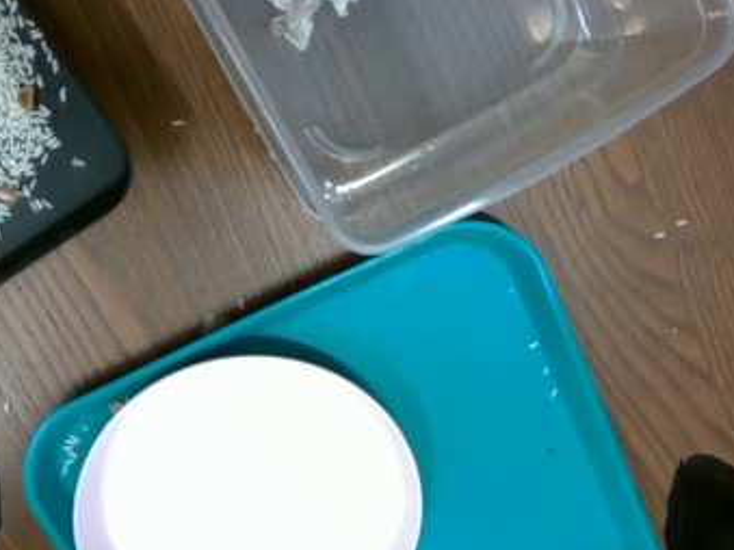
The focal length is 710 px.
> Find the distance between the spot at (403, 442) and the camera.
roughly 39.5cm
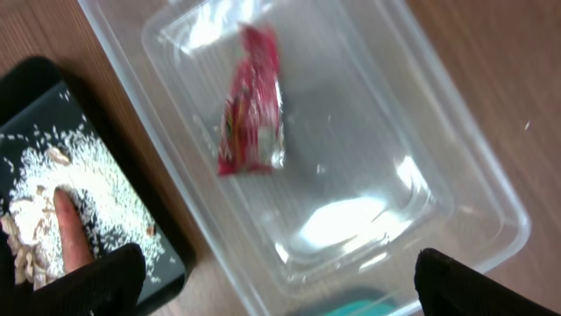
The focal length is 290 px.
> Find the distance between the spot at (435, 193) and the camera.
roughly 27.5cm
